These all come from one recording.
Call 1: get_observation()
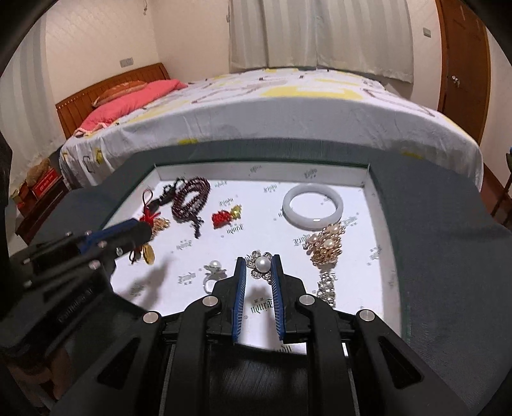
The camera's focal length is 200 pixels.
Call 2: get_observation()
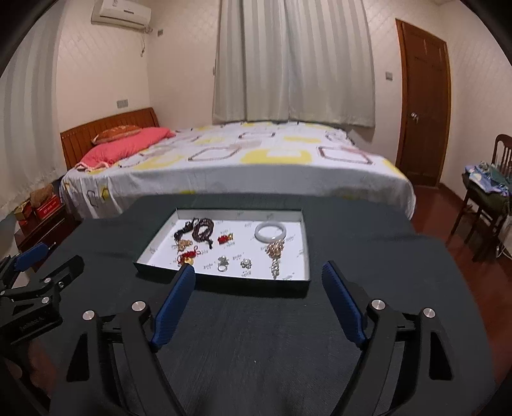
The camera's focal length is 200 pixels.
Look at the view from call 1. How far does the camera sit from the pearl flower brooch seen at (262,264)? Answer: Maybe 121 millimeters.
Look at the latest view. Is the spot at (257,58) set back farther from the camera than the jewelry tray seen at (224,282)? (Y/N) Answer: Y
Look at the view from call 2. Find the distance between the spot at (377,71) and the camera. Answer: Somewhere near 1298 millimeters.
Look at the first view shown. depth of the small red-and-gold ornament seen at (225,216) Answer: It's about 212 millimeters away.
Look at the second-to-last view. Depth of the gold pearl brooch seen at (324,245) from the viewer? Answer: Looks like 159 millimeters.
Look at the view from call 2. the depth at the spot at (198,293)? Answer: Depth: 301 millimeters.
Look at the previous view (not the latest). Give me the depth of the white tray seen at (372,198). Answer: 195 millimeters from the camera.
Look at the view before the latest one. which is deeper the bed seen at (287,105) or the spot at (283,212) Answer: The bed seen at (287,105), I'd say.
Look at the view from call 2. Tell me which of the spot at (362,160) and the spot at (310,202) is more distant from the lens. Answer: The more distant is the spot at (362,160).
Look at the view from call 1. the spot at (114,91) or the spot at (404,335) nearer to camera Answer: The spot at (404,335), by the look of it.
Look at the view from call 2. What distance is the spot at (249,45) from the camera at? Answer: About 1357 millimeters from the camera.
